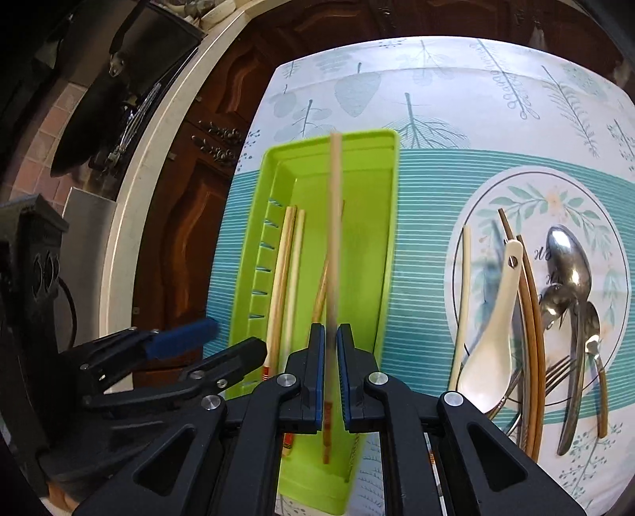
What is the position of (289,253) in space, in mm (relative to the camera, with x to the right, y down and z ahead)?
(-34, -17, 216)

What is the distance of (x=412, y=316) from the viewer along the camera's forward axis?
17.2 cm

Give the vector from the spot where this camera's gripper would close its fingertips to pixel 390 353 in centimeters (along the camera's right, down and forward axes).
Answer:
(4.6, 2.4, 4.4)

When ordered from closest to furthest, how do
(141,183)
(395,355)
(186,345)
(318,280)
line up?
(186,345) < (395,355) < (318,280) < (141,183)

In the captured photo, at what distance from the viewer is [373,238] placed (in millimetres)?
190

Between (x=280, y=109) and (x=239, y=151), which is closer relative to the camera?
(x=280, y=109)

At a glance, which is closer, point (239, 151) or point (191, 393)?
point (191, 393)

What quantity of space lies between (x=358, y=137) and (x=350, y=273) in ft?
0.352

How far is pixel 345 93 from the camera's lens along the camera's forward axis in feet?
0.764

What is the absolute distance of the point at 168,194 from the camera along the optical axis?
0.990 ft

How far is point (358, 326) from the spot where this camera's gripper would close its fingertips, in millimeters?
60

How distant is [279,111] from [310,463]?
40.5 cm

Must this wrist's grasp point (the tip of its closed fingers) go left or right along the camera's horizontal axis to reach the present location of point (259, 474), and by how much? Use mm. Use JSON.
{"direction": "left", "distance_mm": 17}

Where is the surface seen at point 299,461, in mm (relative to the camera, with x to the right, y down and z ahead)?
(-27, 178, 182)

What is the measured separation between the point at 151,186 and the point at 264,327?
0.257m

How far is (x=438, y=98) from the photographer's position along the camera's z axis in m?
0.186

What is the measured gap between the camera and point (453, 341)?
157mm

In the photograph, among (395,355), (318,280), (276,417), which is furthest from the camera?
(318,280)

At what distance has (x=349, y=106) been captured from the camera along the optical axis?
0.744 ft

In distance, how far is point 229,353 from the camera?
113 mm

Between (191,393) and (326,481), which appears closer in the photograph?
(191,393)

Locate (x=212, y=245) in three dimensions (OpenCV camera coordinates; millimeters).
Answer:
(-204, -50, 398)

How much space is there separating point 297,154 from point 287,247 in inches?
3.29

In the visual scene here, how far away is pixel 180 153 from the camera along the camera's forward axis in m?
0.306

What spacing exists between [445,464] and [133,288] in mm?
361

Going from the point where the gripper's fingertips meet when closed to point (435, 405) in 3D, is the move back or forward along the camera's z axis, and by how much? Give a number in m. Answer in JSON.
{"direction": "back", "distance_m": 0.062}

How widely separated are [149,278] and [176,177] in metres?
0.159
